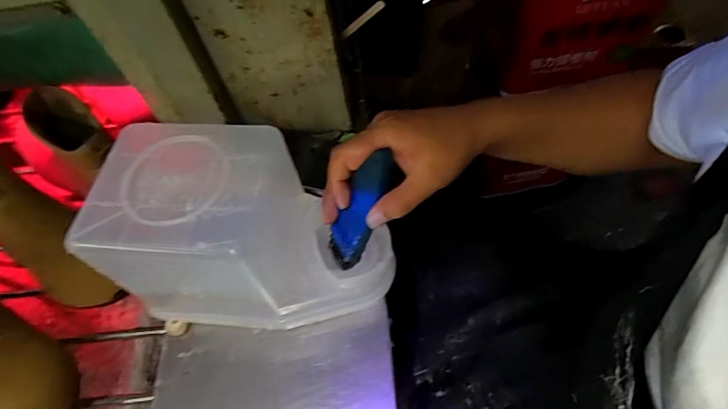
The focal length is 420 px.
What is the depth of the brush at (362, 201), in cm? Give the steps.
Edge pixels: (390, 150), (334, 258)
Actual span across the line of sight ~ 10.6 cm
Apparent span = sqrt((390 - 334)**2 + (258 - 150)**2) = 122 px
Depth = focal length * actual span / apparent span = 420 * 10.6 / 122 = 36.5 cm
